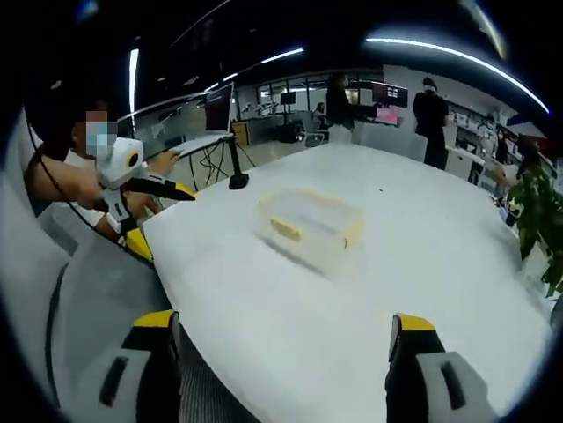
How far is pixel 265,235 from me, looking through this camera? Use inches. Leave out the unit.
14.8

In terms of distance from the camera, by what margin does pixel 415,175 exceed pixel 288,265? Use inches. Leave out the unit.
11.2

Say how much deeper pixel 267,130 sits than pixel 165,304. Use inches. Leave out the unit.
146.4

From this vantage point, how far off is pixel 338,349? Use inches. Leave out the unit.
7.2

